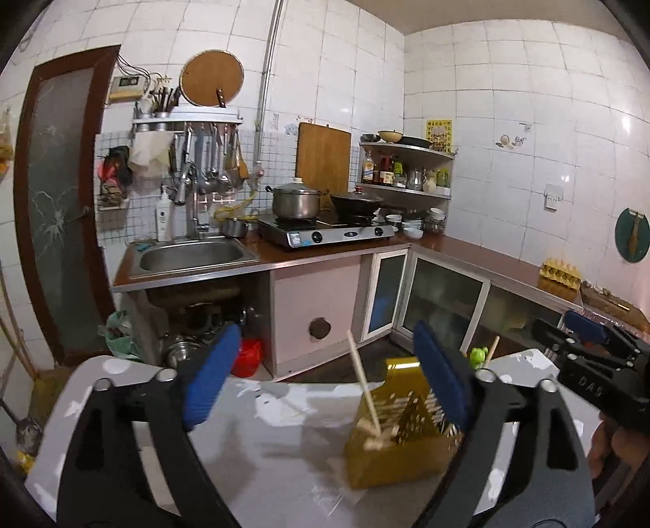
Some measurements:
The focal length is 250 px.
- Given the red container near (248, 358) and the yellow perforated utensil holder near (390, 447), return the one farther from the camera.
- the red container
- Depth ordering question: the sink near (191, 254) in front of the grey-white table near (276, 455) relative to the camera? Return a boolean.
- false
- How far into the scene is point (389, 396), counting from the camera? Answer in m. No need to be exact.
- around 0.25 meters
